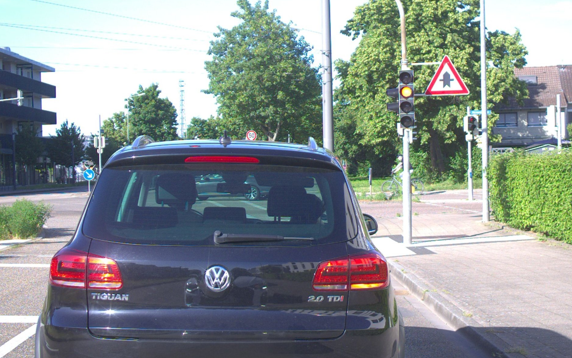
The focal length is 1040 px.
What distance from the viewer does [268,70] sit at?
66.3 meters

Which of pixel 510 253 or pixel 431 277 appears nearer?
pixel 431 277

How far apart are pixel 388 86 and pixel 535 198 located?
29485mm

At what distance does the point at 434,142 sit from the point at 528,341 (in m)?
41.5

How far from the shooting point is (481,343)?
29.4 feet

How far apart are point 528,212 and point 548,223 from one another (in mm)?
1265

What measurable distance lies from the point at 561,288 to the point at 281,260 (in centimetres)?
805

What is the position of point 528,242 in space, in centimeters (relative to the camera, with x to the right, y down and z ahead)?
(436, 114, 1873)

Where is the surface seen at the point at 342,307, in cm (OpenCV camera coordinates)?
(26, 59, 478)

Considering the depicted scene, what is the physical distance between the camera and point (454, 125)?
4891 centimetres

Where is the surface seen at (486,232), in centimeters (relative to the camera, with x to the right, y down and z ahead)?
(418, 111, 2172)

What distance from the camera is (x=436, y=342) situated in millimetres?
9325

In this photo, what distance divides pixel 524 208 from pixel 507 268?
704 centimetres

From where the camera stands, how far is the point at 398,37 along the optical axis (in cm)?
5126

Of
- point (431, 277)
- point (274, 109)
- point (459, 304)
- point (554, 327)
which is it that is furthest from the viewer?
point (274, 109)

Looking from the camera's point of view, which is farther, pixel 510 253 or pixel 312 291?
pixel 510 253

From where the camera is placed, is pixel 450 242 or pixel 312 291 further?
pixel 450 242

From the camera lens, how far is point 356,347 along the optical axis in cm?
470

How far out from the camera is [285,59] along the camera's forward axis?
221 ft

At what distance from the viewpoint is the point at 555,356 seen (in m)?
7.90

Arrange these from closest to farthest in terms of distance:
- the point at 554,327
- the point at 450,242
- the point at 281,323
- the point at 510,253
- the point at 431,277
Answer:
the point at 281,323 < the point at 554,327 < the point at 431,277 < the point at 510,253 < the point at 450,242

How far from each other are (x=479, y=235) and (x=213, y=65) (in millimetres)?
50374

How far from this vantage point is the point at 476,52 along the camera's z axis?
4964 centimetres
